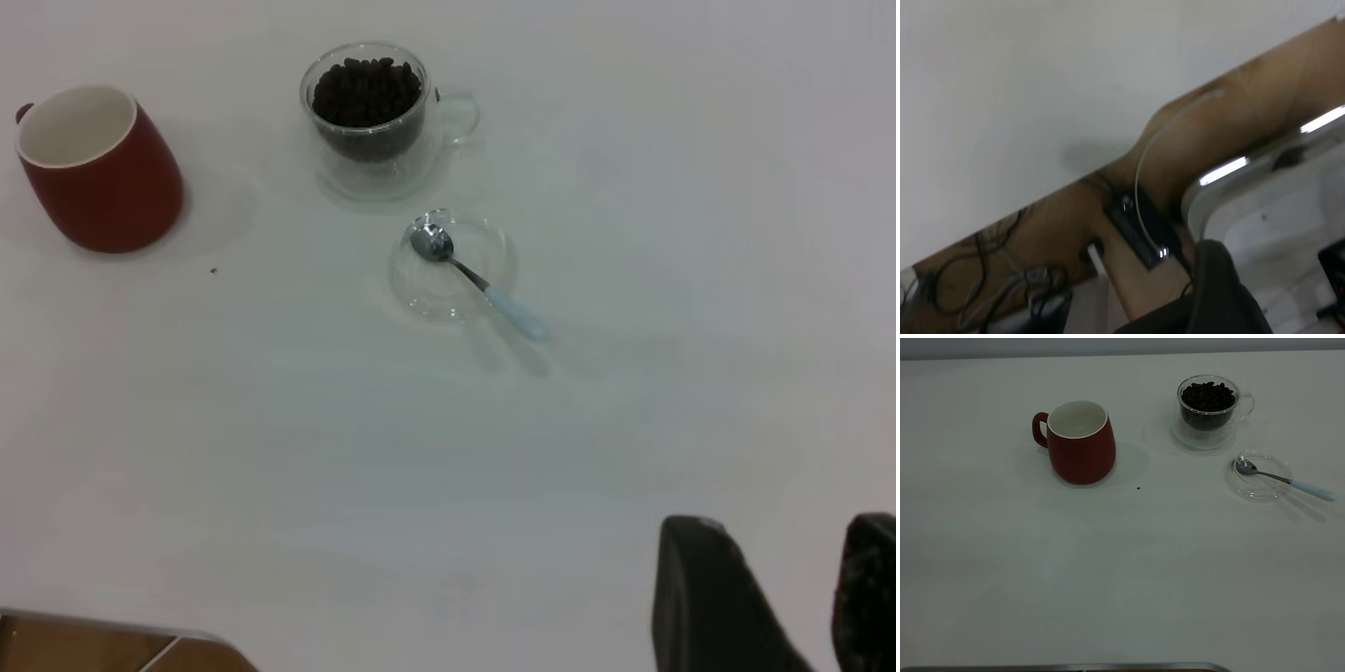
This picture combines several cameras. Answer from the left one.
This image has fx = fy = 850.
Tell me how far into the scene the point at (392, 403) sits, measured from the camera. Use a full sentence. The point at (392, 403) has a depth from the camera of 0.518 metres.
the red cup at (102, 171) further than 1 metre from cam
True or false? false
Tell me the distance from the viewpoint to the point at (460, 364). Use a full sentence. The distance from the camera to the point at (460, 364) comes out to 0.529 metres.
Camera distance of the point at (356, 246)? Use a full sentence. Seen from the camera, the point at (356, 246) lies at a depth of 0.581 metres.
What is the direct line distance between the red cup at (102, 171) and the point at (127, 152)? Use a full sentence. The red cup at (102, 171) and the point at (127, 152) sit about 0.020 metres from each other.
